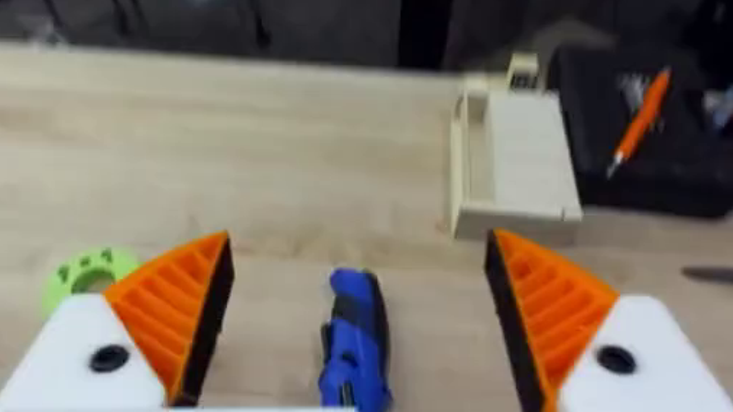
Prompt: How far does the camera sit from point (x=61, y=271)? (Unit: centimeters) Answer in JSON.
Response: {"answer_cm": 47.1}

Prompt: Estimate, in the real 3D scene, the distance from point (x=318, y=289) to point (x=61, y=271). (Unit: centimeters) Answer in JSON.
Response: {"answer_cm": 23.4}

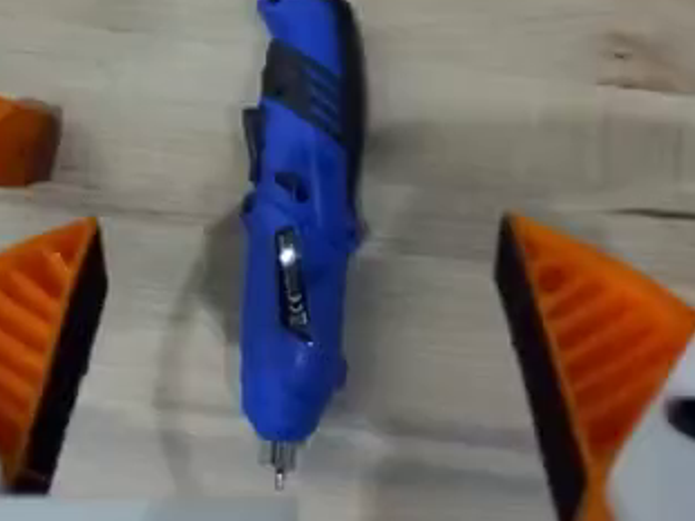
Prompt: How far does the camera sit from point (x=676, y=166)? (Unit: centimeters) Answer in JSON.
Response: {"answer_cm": 40.3}

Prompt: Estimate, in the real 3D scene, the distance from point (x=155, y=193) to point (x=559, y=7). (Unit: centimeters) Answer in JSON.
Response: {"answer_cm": 21.5}

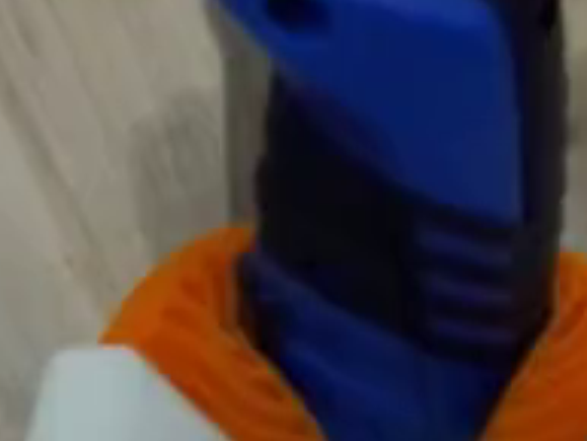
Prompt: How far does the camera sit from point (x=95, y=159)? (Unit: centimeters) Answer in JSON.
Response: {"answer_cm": 29.2}

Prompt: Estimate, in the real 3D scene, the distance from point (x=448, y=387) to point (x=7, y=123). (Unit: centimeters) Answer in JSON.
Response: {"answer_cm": 15.8}

